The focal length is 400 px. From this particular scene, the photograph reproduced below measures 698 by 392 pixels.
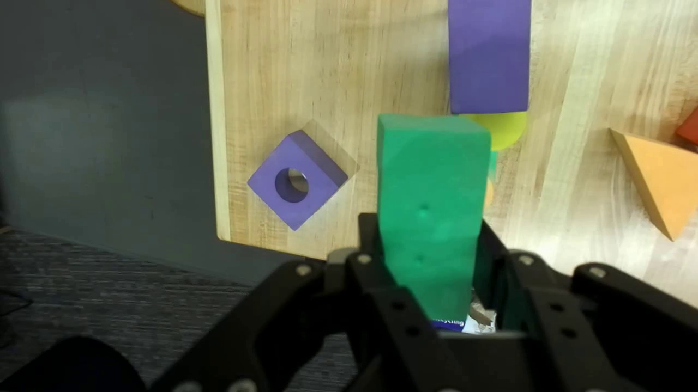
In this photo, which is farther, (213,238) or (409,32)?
(213,238)

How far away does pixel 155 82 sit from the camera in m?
1.628

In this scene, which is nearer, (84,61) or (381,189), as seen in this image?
(381,189)

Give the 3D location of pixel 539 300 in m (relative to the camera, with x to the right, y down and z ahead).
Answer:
(0.046, 0.025, 0.097)

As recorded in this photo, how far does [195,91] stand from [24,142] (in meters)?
1.048

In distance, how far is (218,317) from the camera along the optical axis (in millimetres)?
1938

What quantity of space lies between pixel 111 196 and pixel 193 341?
2.691ft

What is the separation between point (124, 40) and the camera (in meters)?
1.611

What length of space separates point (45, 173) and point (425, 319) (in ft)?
7.939

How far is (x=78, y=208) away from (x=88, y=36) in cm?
83.2

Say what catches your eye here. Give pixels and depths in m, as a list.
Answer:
- green block (433, 207): 0.145 m

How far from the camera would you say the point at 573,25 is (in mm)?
339

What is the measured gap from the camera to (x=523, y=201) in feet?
1.297

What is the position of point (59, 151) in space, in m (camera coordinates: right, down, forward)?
(-1.375, -0.214, 1.901)

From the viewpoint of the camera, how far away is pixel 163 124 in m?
1.682

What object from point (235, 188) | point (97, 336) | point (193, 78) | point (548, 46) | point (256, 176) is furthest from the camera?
point (97, 336)

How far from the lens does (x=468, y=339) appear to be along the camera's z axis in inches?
3.69

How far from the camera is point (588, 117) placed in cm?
35.7
